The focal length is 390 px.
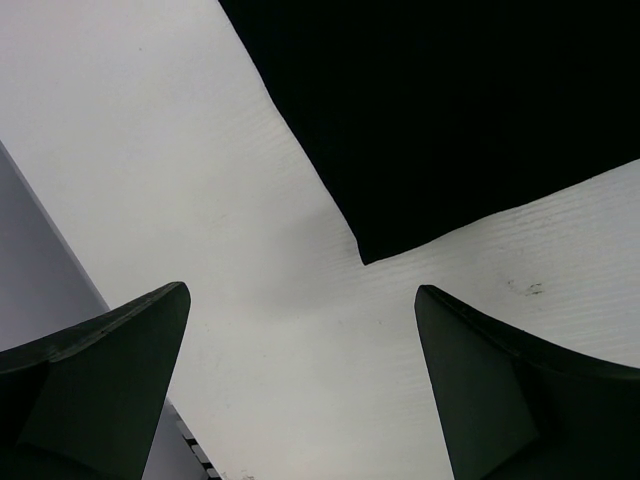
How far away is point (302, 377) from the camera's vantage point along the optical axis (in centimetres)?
26.9

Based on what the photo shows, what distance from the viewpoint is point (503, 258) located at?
19.6 centimetres

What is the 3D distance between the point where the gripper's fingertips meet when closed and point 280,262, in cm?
9.2

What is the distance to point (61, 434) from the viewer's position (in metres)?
0.08

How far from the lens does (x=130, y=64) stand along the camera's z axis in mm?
221

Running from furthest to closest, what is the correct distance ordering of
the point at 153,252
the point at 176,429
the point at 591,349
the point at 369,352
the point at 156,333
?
the point at 176,429
the point at 153,252
the point at 369,352
the point at 591,349
the point at 156,333

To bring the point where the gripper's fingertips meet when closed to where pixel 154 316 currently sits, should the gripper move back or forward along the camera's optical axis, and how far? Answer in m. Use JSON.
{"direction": "back", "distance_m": 0.029}

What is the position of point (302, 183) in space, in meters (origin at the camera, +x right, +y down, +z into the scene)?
(-0.007, -0.035, 0.215)

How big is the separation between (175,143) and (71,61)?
0.08 metres

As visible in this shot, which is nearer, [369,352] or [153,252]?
[369,352]

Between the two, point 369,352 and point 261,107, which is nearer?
point 261,107

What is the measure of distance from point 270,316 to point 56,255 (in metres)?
0.21

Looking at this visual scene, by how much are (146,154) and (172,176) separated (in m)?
0.02

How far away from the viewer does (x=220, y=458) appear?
33.5cm

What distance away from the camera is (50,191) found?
27.9 centimetres

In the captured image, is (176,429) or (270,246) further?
(176,429)

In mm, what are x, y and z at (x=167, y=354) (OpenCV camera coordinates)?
(-50, 36, 130)

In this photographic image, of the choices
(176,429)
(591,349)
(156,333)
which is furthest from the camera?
(176,429)

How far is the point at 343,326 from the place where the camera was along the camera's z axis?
9.56 inches

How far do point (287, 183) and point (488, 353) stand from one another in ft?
0.51

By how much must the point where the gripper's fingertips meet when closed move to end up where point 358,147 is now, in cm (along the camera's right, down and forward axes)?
(2.7, -6.7, 4.7)

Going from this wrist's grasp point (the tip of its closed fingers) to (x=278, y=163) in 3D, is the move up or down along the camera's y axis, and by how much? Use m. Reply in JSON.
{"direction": "up", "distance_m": 0.063}

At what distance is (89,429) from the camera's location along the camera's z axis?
3.40 inches

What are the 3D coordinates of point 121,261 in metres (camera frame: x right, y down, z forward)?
(-0.141, 0.011, 0.283)

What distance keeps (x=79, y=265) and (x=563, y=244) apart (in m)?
0.35

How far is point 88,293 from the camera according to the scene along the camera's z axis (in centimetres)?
34.4

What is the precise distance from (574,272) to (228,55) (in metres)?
0.20
